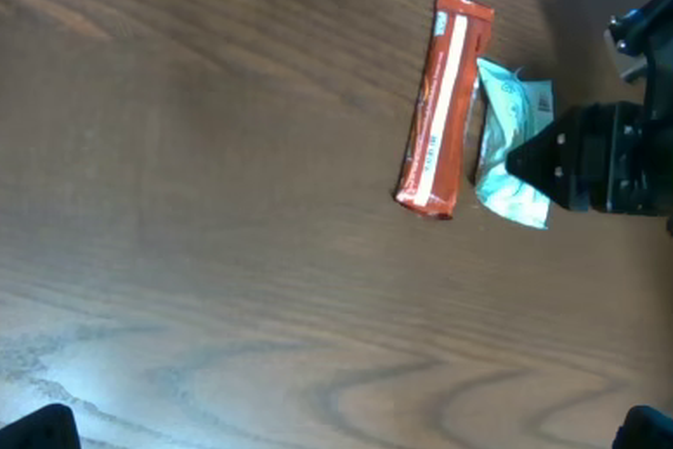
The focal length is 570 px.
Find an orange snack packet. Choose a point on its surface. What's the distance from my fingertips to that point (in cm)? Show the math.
Where the fingertips would meet: pixel (337, 438), depth ~ 9.5 cm
Orange snack packet: pixel (429, 186), depth ~ 44.0 cm
Ahead = object depth - fingertip depth = 44.0 - 9.5 = 34.5 cm
Right of the fingertips ~ 6.8 cm
Down from the fingertips ~ -7.5 cm
Straight-line distance = sqrt(ahead**2 + right**2 + down**2) = sqrt(34.5**2 + 6.8**2 + (-7.5)**2) = 36.0 cm
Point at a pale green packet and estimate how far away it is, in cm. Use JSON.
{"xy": [521, 99], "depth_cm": 45.1}
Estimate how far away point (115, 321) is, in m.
0.377
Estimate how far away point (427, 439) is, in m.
0.452
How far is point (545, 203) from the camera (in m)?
0.469
